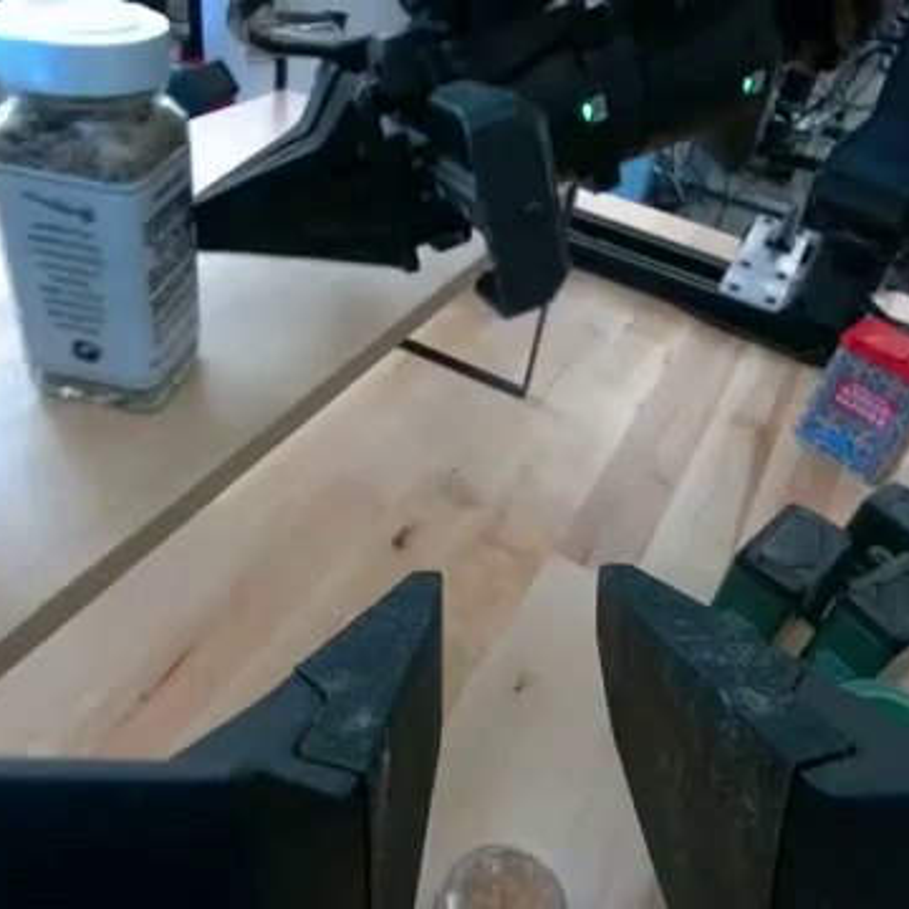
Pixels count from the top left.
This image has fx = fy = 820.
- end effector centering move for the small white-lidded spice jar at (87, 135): left: 0.098 metres / up: 0.063 metres
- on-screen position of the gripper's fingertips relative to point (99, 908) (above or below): above
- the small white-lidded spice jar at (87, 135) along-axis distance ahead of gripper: 0.123 metres
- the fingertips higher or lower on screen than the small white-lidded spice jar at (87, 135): lower
